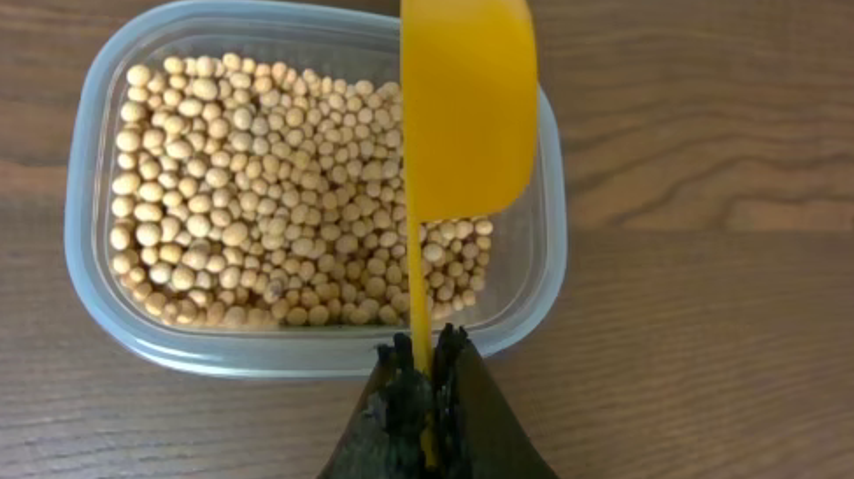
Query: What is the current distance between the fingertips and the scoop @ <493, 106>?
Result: Roughly 2.3 inches.
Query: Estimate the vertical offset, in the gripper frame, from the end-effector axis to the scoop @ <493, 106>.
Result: Up by 1.5 inches.
